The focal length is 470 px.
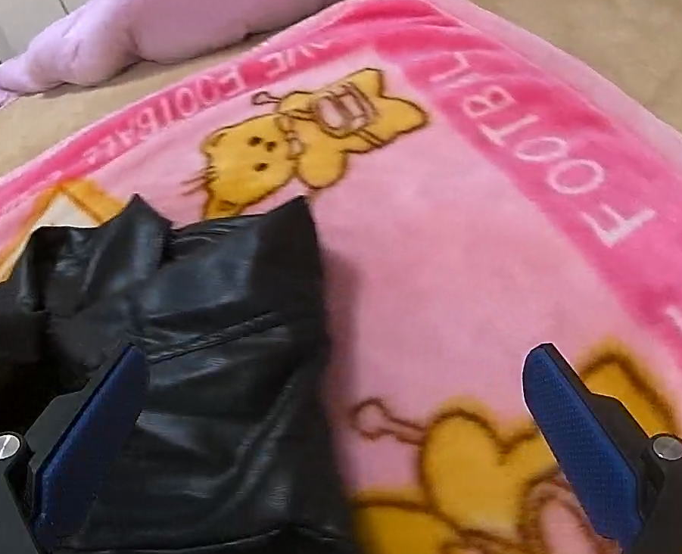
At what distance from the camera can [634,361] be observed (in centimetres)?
18.7

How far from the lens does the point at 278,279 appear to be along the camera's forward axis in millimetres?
244

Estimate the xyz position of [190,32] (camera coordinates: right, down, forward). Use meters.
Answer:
(-0.257, -0.406, 0.677)

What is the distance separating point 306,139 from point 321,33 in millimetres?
241

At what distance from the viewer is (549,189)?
0.898 feet

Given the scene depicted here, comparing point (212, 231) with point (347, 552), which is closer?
point (347, 552)

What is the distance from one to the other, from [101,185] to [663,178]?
536mm

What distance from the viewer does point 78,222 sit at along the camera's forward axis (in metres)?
0.44

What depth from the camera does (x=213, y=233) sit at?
0.34m

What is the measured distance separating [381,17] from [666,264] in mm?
483

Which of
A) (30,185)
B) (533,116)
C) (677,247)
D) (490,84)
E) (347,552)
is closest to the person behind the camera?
(347,552)

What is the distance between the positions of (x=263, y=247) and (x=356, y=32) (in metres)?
0.40

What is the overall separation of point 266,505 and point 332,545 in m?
0.03

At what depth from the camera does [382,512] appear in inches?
7.50

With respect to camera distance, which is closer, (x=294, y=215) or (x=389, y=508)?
(x=389, y=508)

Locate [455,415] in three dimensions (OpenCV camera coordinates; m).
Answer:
(0.054, 0.067, 0.211)

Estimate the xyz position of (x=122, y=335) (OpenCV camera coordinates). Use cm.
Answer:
(-12.5, 3.6, 24.6)

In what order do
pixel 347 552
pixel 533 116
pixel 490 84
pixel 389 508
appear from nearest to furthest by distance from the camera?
pixel 347 552, pixel 389 508, pixel 533 116, pixel 490 84

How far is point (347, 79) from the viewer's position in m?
0.45

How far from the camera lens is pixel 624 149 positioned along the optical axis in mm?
275

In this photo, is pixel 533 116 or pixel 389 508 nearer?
pixel 389 508

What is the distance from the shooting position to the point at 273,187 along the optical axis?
372 mm

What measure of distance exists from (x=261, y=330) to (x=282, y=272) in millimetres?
34
